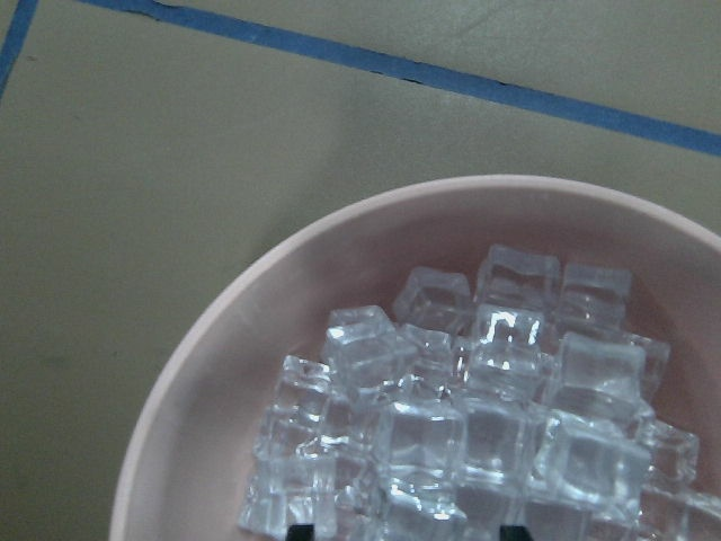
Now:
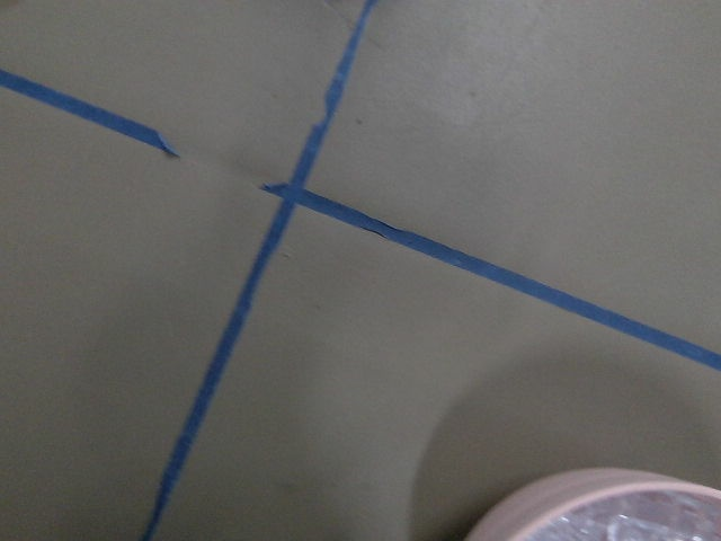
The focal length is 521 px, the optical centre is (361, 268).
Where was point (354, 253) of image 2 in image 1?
[115, 41]
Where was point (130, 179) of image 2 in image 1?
out of view
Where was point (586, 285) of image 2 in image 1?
[432, 43]
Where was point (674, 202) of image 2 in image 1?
out of view
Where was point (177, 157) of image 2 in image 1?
out of view
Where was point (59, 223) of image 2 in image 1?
out of view
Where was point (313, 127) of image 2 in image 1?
out of view
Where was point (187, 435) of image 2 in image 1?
out of view
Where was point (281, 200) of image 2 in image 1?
out of view
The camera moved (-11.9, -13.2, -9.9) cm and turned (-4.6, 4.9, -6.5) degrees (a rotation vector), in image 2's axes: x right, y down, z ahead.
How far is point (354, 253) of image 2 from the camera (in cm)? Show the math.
Same point in image 1: (115, 41)
Lens distortion: small
With the camera's turn undone = (115, 41) rotated by (4.6, -4.9, 6.5) degrees = (79, -54)
Shift in y = -54 − 253 = -307 px
Pixels from centre = -54 − 268 = -322 px
Depth = (focal length × move down − pixels from centre × move ahead) / shift = (521 × (-13.2) − (-322) × (-9.9)) / (-307) = (-6877.2 − 3187.8) / (-307) = -10065 / (-307) = 32.8 cm
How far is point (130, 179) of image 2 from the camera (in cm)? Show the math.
Same point in image 1: out of view, so can't triangulate
Depth ≈ 32.0 cm
